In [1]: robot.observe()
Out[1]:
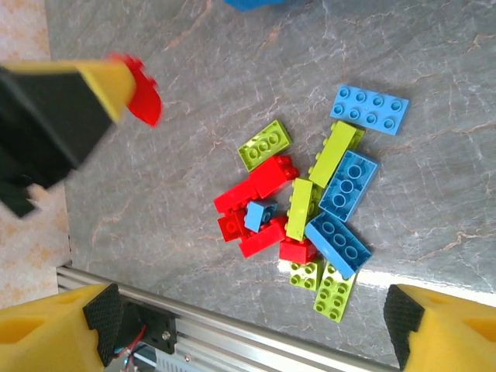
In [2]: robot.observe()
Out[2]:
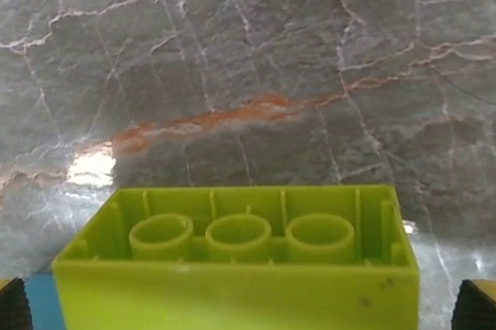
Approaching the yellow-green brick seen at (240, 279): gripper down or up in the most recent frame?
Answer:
Up.
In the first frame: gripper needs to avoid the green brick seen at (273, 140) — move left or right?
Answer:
Left.
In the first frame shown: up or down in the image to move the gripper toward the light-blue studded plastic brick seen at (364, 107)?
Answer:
Up.
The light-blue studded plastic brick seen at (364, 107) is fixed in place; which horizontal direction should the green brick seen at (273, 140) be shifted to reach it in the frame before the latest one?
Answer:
Right.
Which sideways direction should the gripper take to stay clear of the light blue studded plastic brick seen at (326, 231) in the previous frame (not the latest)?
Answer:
Left.
